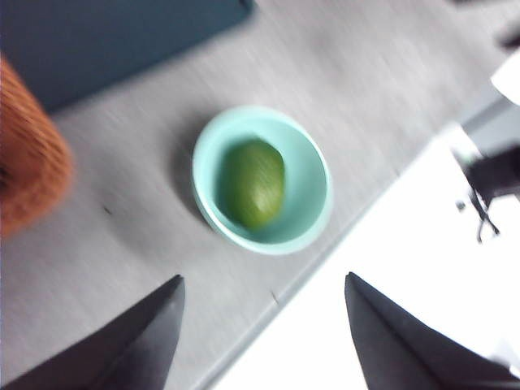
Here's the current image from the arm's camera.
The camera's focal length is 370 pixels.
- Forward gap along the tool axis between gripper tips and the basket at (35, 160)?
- 4.7 inches forward.
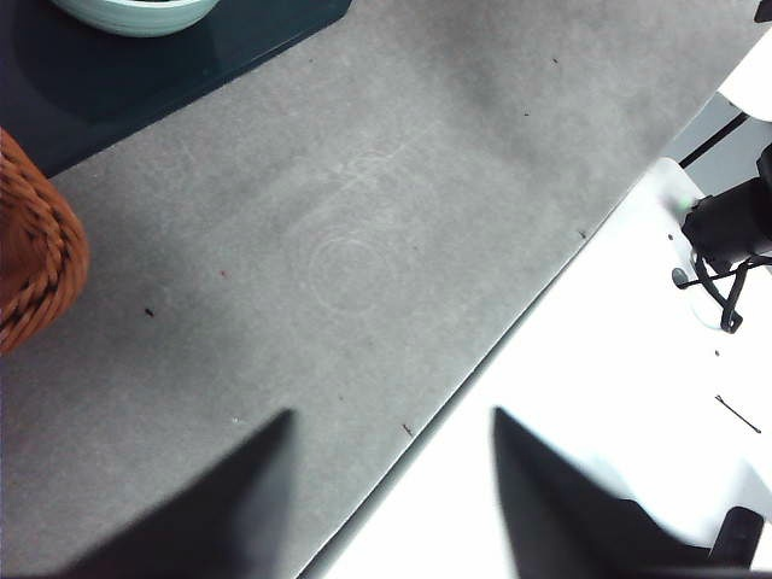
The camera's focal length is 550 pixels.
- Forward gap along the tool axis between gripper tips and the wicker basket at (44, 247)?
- 4.3 inches forward.
